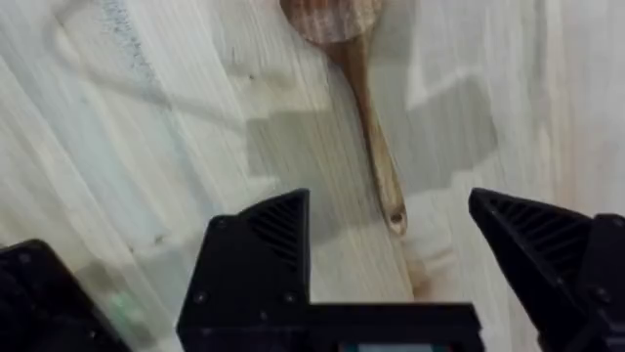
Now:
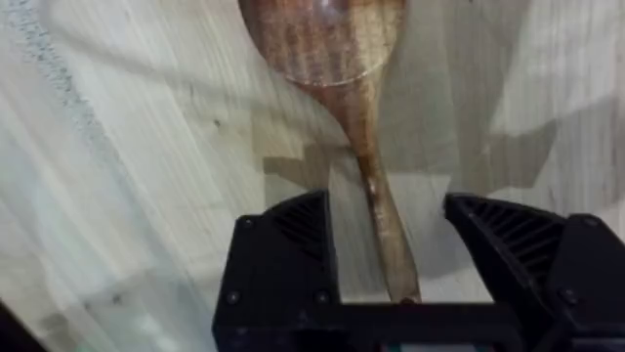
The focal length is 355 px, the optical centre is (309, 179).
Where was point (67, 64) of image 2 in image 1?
[138, 33]
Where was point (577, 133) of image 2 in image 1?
[505, 75]
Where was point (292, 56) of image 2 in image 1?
[310, 22]
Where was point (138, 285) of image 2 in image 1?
[178, 224]
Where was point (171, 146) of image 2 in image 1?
[214, 98]
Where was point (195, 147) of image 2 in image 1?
[233, 98]
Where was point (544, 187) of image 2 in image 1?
[487, 117]
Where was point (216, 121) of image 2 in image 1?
[250, 77]
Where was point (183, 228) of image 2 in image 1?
[220, 168]
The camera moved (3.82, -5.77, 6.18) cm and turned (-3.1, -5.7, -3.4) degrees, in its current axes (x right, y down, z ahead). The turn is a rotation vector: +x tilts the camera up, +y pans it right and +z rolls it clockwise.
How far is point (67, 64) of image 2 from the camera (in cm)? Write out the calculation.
In image 1: (138, 33)
Lens distortion: small
Without the rotation = (138, 33) rotated by (3.1, 5.7, 3.4) degrees = (185, 8)
Disparity in x = 185 - 67 = 118 px
Pixels from centre = 185 - 309 = -124 px
Depth = (focal length * move right - pixels from centre * move ahead) / disparity = (355 * 3.82 - (-124) * 6.18) / 118 = (1356.1 - (-766.32)) / 118 = 2122.42 / 118 = 18.0 cm
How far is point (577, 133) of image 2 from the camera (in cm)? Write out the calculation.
In image 1: (505, 75)
Lens distortion: small
Without the rotation = (505, 75) rotated by (3.1, 5.7, 3.4) degrees = (565, 60)
Disparity in y = 60 - 133 = -73 px
Pixels from centre = 60 - 179 = -119 px
Depth = (focal length * move down - pixels from centre * move ahead) / disparity = (355 * (-5.77) - (-119) * 6.18) / (-73) = (-2048.35 - (-735.42)) / (-73) = -1312.93 / (-73) = 18.0 cm
